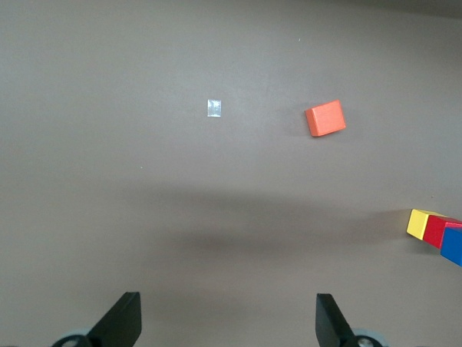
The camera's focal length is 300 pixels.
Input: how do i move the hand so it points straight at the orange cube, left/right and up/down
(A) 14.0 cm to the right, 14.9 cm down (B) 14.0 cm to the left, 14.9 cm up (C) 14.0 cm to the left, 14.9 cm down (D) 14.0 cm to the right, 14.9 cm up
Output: D
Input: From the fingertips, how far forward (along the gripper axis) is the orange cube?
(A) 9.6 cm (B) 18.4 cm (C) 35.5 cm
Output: C
